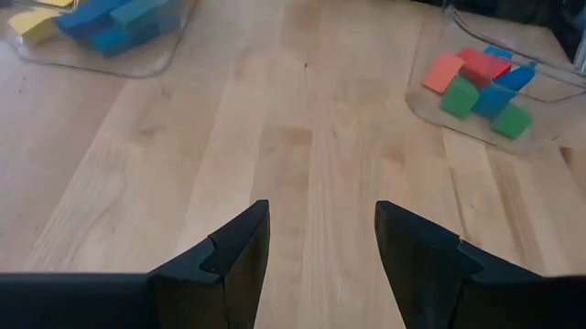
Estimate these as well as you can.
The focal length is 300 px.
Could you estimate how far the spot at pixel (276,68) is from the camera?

The camera is separated from the spot at pixel (276,68) by 33.1 cm.

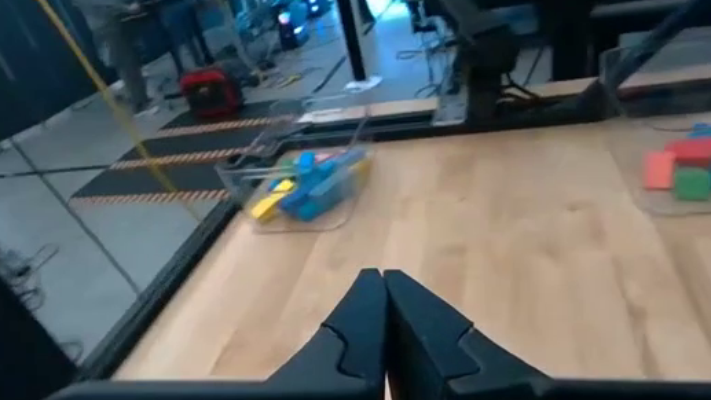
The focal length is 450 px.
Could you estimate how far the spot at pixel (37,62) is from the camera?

The camera is separated from the spot at pixel (37,62) by 450.8 cm.

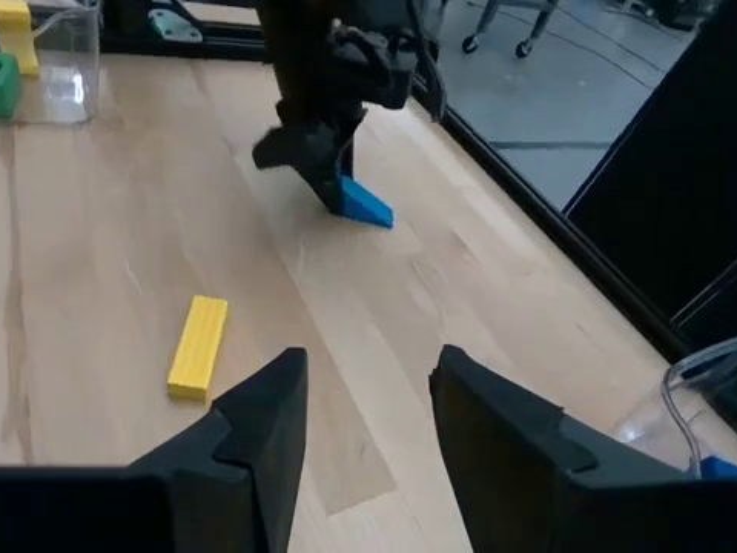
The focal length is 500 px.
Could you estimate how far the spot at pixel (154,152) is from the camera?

The camera is separated from the spot at pixel (154,152) by 45.5 cm.

